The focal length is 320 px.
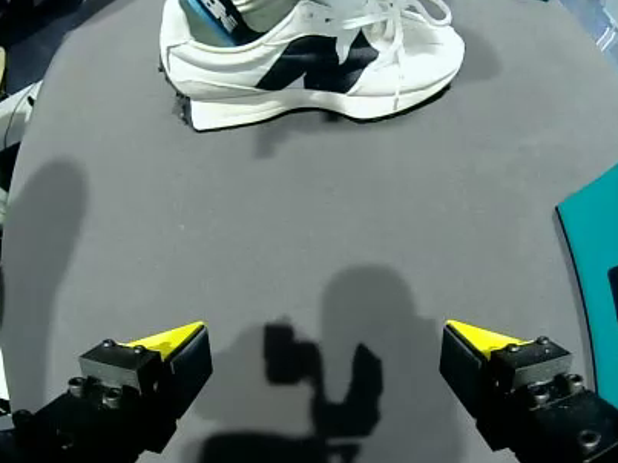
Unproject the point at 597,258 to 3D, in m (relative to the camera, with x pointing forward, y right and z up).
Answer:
(0.211, 0.264, -0.030)

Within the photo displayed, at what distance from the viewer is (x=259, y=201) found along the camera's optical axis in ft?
0.875

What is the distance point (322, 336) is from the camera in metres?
0.234

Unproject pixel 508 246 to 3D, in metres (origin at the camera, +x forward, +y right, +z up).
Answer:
(0.251, 0.177, -0.015)

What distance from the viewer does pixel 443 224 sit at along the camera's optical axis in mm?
259

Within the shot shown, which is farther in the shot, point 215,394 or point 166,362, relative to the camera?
point 215,394

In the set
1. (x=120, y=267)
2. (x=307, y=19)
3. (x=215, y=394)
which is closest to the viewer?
(x=307, y=19)

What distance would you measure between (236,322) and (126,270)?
0.109 meters

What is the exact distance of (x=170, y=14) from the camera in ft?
0.613

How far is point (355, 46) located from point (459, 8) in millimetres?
279

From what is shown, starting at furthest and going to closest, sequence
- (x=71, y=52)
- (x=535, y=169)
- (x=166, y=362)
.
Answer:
(x=71, y=52) → (x=535, y=169) → (x=166, y=362)

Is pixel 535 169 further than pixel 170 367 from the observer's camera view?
Yes

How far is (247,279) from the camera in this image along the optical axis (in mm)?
247

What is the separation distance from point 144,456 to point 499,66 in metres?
0.560

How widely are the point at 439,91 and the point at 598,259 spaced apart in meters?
0.239

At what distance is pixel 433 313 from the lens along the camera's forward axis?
0.777 ft

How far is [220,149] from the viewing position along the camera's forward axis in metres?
0.282

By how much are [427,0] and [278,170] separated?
1.152ft

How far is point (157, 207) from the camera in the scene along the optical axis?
26.6cm

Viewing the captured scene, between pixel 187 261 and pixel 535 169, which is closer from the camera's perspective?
pixel 187 261

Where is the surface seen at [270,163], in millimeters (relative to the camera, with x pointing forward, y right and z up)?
(277, -34, 59)

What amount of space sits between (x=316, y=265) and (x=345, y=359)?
0.247ft

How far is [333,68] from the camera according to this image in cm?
24.1
